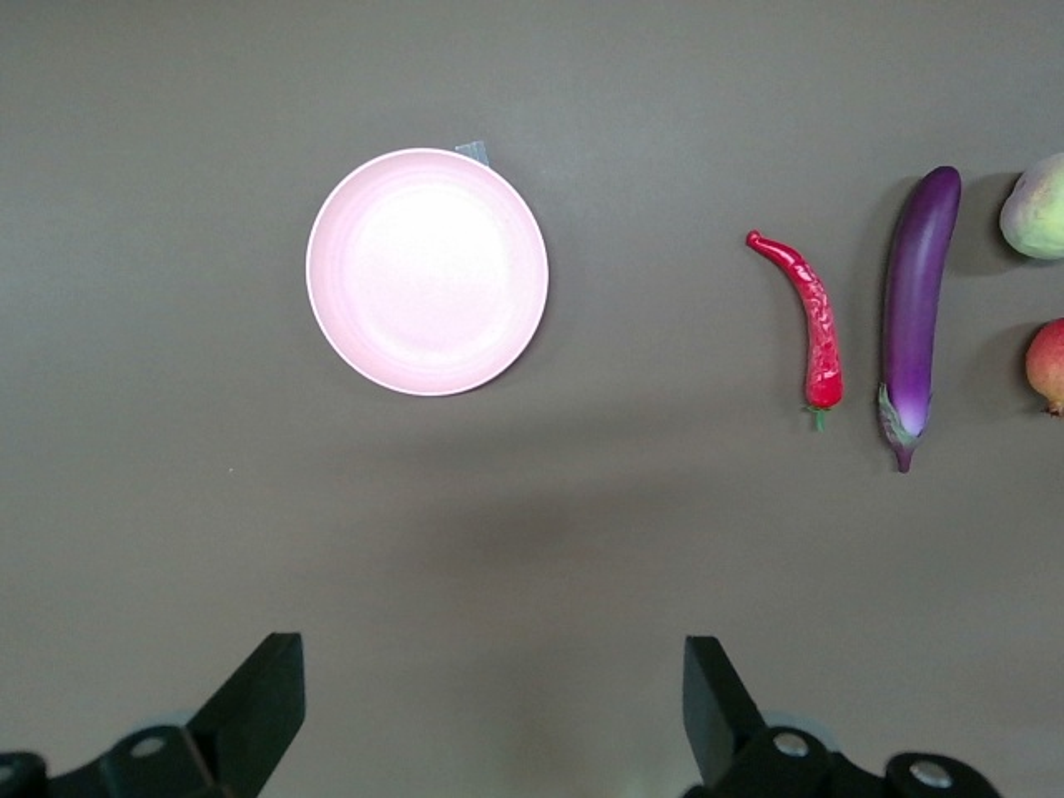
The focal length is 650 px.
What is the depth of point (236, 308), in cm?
55.4
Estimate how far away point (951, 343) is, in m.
0.551
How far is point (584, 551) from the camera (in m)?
0.590
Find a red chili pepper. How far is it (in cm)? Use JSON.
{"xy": [822, 369], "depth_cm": 53.7}
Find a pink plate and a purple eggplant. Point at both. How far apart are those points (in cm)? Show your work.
Pink plate: pixel (426, 253), depth ≈ 53.3 cm
Purple eggplant: pixel (921, 233), depth ≈ 50.3 cm
Gap across the image ≈ 39.5 cm
Depth gap = 53.3 − 50.3 = 3.0 cm
Straight-line distance = √(gap across the image² + depth gap²) = √(39.5² + 3.0²) = 39.6 cm
